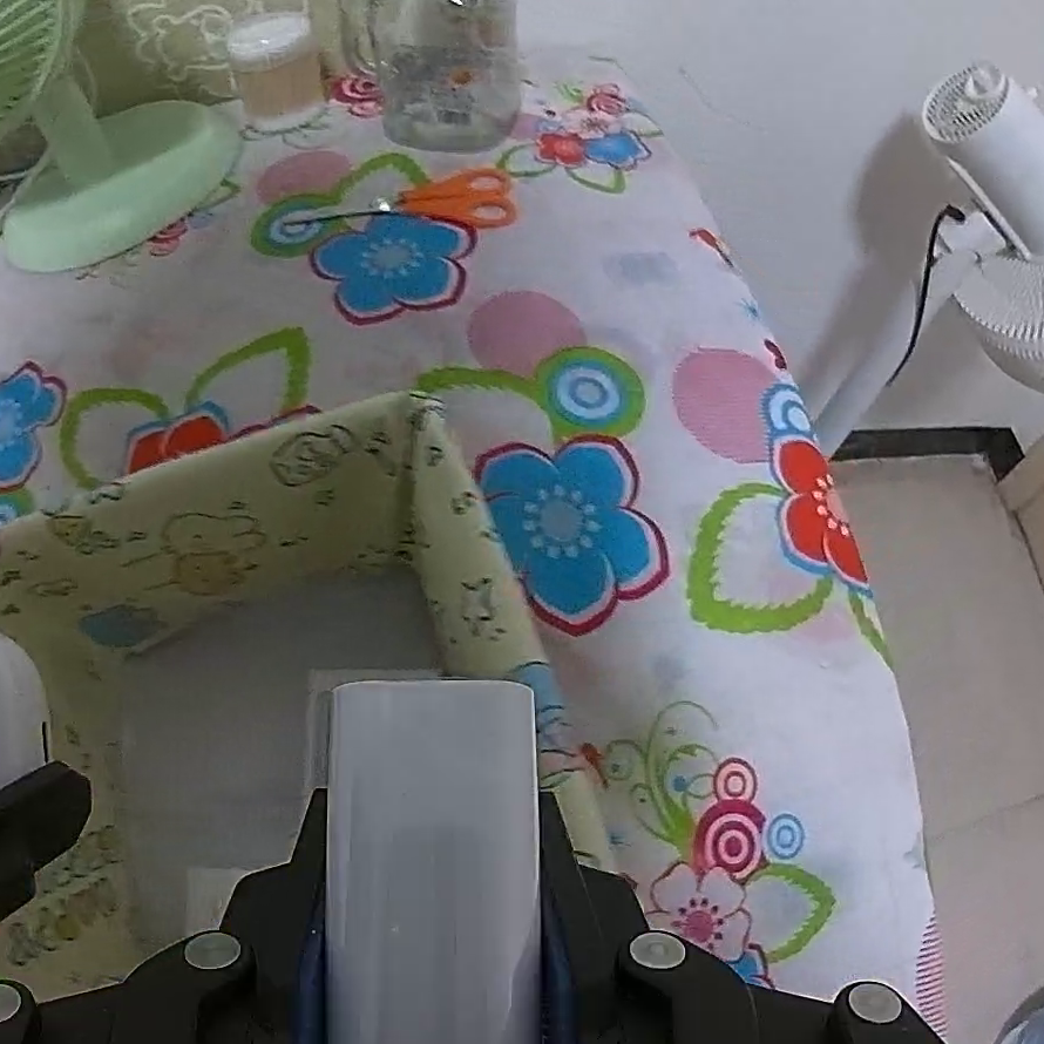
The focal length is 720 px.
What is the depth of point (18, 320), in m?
0.353
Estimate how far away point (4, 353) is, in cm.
34.5
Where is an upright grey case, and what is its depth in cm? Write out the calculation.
Pixel: (431, 885)
Edges: (325, 897), (541, 897)
Size in pixels = 541 - 325 = 216 px
Actual size ~ 2.7 cm
Distance = focal length * actual size / size in pixels = 720 * 2.7 / 216 = 9.0 cm
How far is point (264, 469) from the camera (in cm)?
19.1
